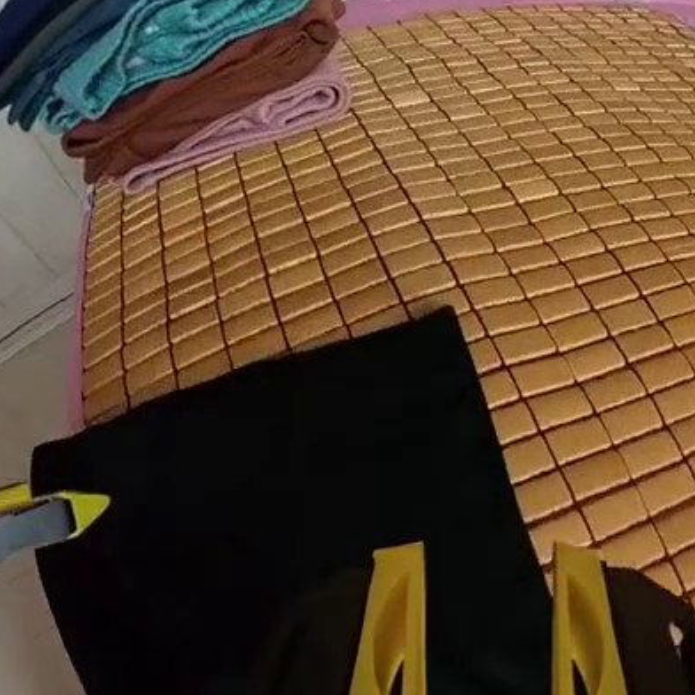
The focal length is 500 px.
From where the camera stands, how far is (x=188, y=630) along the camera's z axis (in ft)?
1.020

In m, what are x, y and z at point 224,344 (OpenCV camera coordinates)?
(-0.106, -0.006, 0.447)

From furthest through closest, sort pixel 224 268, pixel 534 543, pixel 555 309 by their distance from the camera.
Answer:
pixel 224 268 → pixel 555 309 → pixel 534 543

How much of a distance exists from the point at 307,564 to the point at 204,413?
0.504 feet

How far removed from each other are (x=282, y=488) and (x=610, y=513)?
236 mm

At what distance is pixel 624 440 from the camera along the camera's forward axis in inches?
12.85

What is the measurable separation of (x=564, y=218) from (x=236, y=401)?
1.125 feet

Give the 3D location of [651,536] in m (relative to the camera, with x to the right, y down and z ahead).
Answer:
(0.209, 0.119, 0.281)

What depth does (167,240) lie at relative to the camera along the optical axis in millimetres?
561

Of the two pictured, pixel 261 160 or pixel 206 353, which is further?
pixel 261 160

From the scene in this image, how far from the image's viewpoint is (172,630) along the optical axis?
313 millimetres

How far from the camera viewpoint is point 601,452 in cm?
32.4

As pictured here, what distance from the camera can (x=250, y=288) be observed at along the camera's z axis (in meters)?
0.481

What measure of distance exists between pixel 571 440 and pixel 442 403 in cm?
10.0

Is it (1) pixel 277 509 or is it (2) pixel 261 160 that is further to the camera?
(2) pixel 261 160

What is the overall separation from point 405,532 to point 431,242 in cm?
27.2

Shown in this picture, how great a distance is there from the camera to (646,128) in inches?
22.21

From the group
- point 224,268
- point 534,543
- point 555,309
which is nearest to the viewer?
point 534,543

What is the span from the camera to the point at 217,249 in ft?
1.731

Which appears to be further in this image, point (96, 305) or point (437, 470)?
point (96, 305)

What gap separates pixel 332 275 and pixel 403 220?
90 mm

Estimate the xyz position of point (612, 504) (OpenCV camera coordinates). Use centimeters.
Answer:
(18.3, 10.0, 30.0)

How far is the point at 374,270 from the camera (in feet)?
1.507
